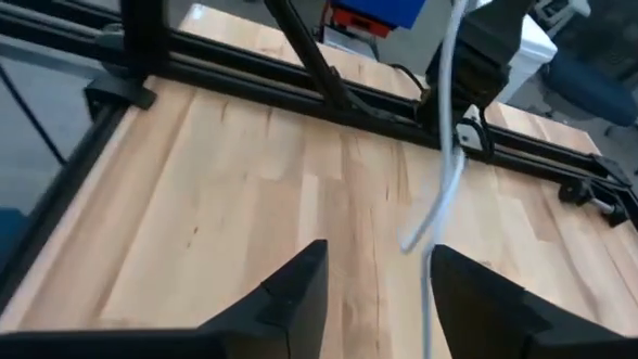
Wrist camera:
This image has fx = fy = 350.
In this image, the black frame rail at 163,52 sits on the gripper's left.
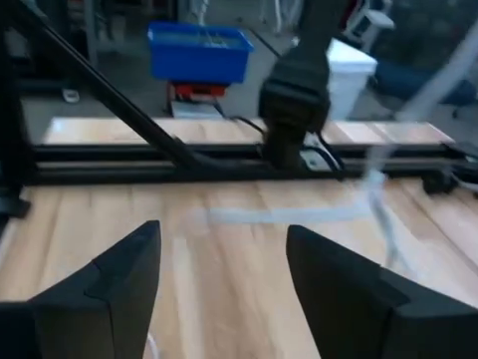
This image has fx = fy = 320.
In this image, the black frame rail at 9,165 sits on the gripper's left.
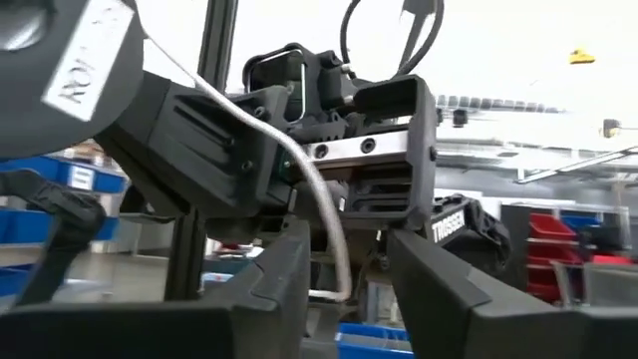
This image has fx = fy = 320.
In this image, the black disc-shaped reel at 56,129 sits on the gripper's left.
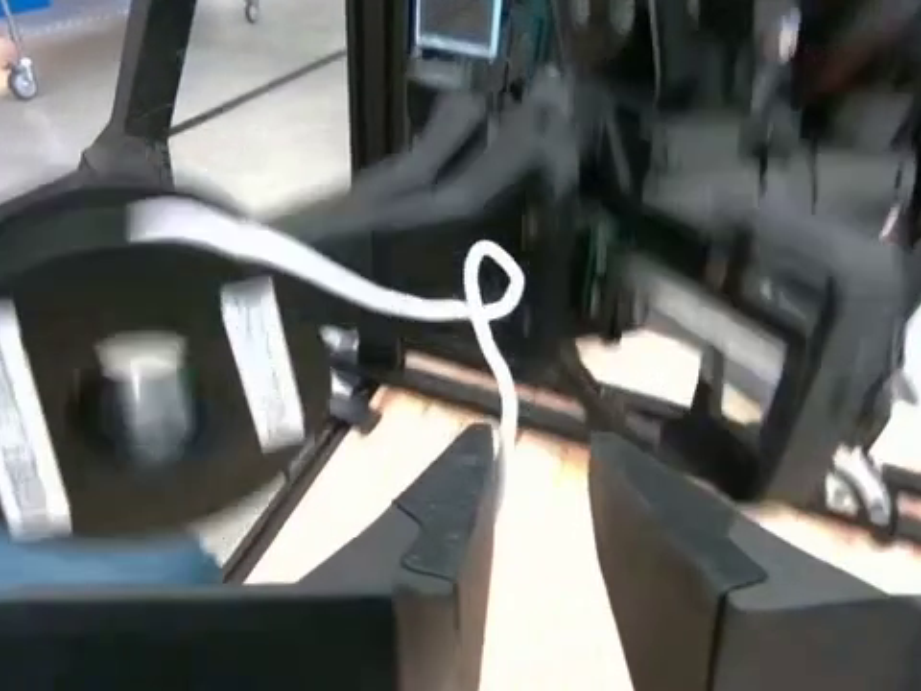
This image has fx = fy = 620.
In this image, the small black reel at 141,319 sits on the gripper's left.
